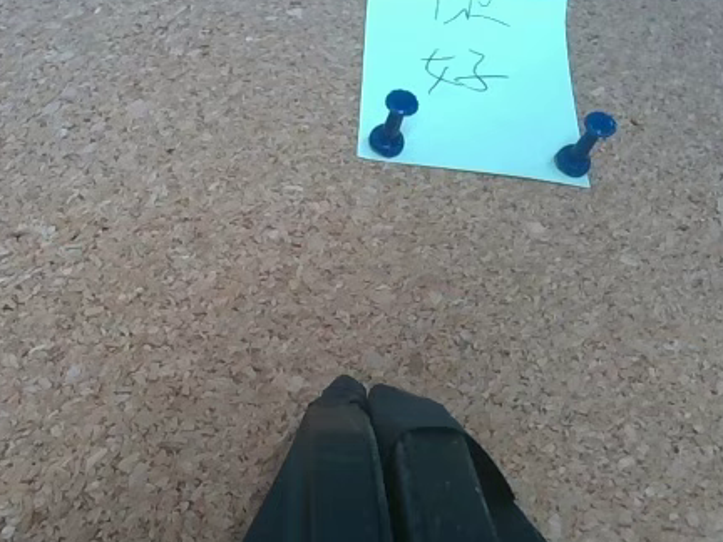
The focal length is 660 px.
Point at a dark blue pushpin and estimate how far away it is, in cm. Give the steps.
Pixel: (385, 139)
Endpoints: (381, 155), (408, 92)
Apparent size = √((408 - 381)² + (155 - 92)²) = 69 px
Real size ≈ 1.4 cm
Depth = focal length × real size / apparent size = 660 × 1.4 / 69 = 13.4 cm
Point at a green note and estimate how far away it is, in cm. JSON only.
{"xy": [464, 22], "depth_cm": 17.1}
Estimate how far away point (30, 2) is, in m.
0.158
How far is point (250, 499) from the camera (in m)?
0.099
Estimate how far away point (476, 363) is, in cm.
11.6
